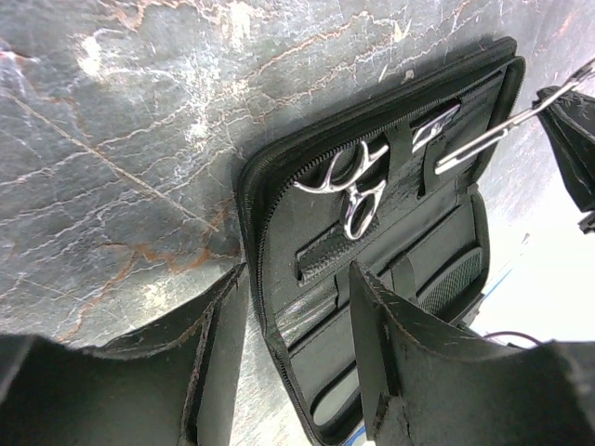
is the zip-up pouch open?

yes, it's open

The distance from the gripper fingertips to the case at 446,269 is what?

18.6 cm

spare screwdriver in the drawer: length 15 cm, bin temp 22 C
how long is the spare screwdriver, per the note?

The spare screwdriver is 15 cm long.

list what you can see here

open black zip case, scissors, slim metal tool, black gripper fingers, stained grey surface, a bit of cable

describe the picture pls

Black gripper fingers are over an open black zip case holding scissors on a mottled grey surface, while another black gripper at the right holds a slim metal tool.

